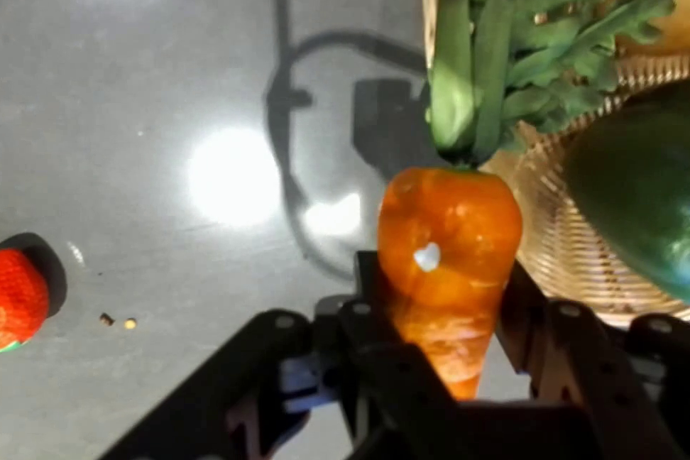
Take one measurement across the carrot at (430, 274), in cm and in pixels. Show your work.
Actual size ≈ 3.5 cm
Opposite edges: (378, 260), (502, 295)
Size in pixels = √((502 − 378)² + (295 − 260)²) = 129 px
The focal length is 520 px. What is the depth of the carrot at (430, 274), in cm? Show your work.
Distance from the camera = focal length × actual size ÷ size in pixels = 520 × 3.5 ÷ 129 = 14.1 cm
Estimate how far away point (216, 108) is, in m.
0.25
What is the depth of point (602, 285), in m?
0.23
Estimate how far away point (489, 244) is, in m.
0.13
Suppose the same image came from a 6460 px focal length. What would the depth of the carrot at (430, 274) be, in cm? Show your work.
Distance from the camera = focal length × actual size ÷ size in pixels = 6460 × 3.5 ÷ 129 = 175.3 cm
